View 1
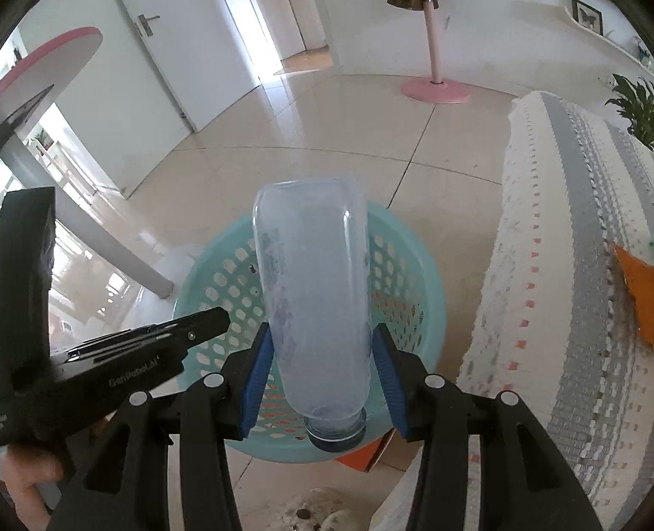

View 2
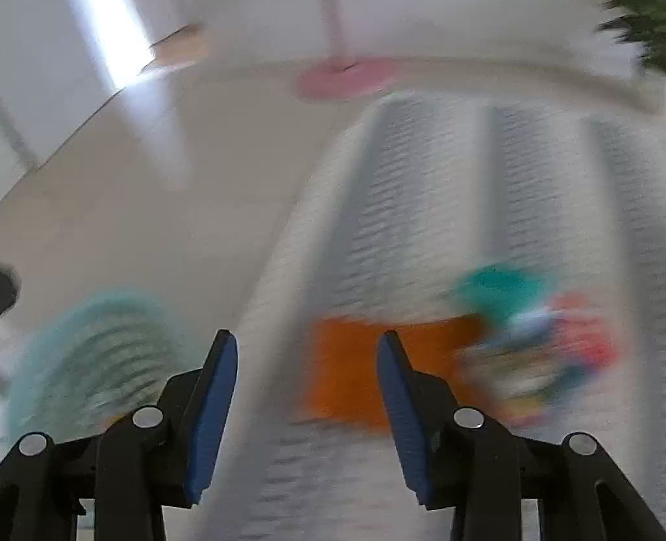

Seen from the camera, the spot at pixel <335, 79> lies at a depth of 53.2 in.
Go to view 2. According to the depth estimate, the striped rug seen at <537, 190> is 12.6 in from the camera.
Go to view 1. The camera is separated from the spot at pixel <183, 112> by 54.6 in.
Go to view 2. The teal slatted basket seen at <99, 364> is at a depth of 17.9 in.
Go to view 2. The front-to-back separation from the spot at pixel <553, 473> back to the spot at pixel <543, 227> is 8.8 in.
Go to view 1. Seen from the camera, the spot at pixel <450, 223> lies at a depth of 24.7 in.
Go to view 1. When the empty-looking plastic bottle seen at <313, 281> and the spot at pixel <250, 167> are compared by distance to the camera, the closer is the empty-looking plastic bottle seen at <313, 281>.
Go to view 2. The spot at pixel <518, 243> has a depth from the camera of 11.4 in.
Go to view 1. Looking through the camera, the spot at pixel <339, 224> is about 3.8 in away.
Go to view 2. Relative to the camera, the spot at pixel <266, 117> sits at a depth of 51.5 in.
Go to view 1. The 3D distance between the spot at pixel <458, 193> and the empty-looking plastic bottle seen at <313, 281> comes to 28.6 in.
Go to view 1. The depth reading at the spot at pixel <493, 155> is 28.8 in.
